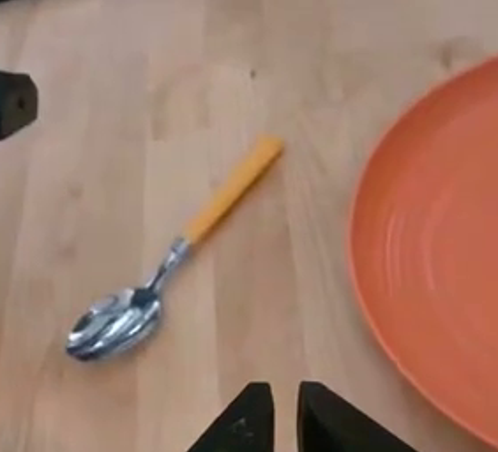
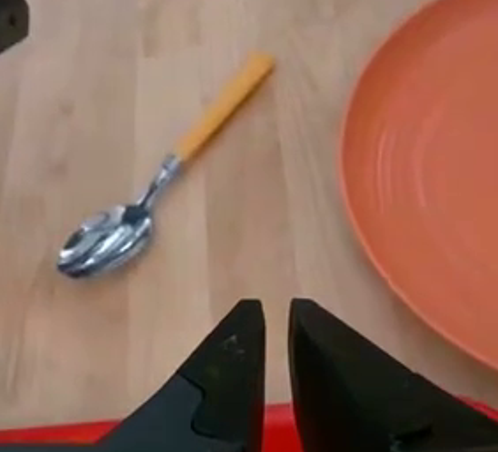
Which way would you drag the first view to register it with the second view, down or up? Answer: up
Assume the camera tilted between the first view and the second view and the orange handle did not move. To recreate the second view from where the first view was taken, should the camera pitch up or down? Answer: down
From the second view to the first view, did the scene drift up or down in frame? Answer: down
